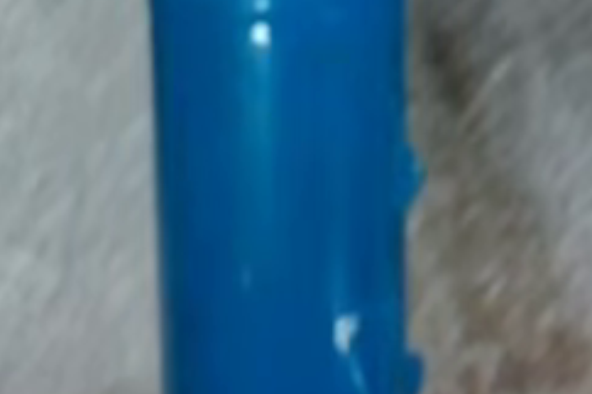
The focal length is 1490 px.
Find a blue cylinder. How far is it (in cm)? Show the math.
Pixel: (282, 150)
Edge pixels: (162, 334), (404, 327)
Span in pixels = √((404 - 162)² + (334 - 327)²) = 242 px
Physical span ≈ 1.6 cm
Depth = focal length × physical span / span in pixels = 1490 × 1.6 / 242 = 9.9 cm
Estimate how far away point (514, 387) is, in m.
0.18
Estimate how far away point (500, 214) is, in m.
0.18
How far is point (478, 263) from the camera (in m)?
0.18
